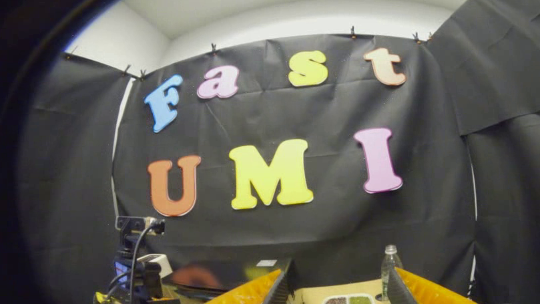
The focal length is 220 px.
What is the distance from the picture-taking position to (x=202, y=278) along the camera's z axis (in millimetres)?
425

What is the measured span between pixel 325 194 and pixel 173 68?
1.237 meters

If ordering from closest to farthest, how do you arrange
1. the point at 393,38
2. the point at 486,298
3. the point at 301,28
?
the point at 486,298 < the point at 393,38 < the point at 301,28

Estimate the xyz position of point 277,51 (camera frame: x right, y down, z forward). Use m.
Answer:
(-0.002, -0.620, 1.058)

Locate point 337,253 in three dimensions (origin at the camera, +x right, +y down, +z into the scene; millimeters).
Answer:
(253, 458, 734)

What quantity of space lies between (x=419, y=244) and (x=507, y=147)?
586 millimetres

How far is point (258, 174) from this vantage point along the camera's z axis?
910 mm

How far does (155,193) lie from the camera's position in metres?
0.931

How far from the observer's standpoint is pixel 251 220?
855 millimetres

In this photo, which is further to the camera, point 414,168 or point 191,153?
point 191,153

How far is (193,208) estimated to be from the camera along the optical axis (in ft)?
2.965

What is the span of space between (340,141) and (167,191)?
831 mm

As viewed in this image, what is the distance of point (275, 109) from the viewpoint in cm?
96.9

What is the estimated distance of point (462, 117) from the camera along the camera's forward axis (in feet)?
2.119

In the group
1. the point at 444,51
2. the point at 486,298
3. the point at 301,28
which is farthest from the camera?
the point at 301,28

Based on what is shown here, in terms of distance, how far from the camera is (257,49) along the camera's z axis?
1093 millimetres

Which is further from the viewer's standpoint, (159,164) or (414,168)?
(159,164)

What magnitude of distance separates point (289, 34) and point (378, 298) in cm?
146.4

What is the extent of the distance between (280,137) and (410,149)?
1.836 feet

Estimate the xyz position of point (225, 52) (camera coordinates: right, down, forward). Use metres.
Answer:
(-0.311, -0.678, 1.147)

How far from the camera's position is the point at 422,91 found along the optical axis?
2.578ft

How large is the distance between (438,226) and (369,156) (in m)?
0.462

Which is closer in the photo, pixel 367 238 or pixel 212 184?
pixel 367 238
